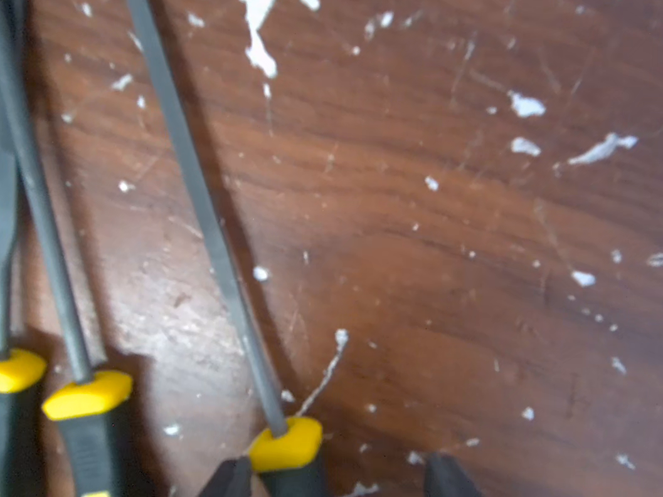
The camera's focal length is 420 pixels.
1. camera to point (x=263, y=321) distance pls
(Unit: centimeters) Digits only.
10.0
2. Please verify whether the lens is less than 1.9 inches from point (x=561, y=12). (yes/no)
No
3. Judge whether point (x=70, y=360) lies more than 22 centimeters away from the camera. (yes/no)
No
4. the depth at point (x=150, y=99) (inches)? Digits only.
3.7
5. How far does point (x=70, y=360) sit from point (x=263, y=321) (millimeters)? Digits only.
46
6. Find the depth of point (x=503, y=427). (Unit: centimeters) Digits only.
10.3
